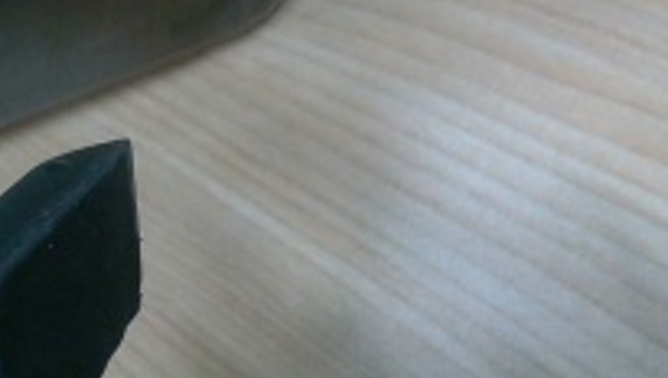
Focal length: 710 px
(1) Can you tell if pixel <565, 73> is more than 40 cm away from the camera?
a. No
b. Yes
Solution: a
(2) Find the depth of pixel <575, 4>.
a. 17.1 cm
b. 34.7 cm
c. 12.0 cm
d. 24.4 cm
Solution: a
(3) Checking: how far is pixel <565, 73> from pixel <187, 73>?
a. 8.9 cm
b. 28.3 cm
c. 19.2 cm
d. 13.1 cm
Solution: a
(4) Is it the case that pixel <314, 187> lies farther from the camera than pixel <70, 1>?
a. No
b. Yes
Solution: a
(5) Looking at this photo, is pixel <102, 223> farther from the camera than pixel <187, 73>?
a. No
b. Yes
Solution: a
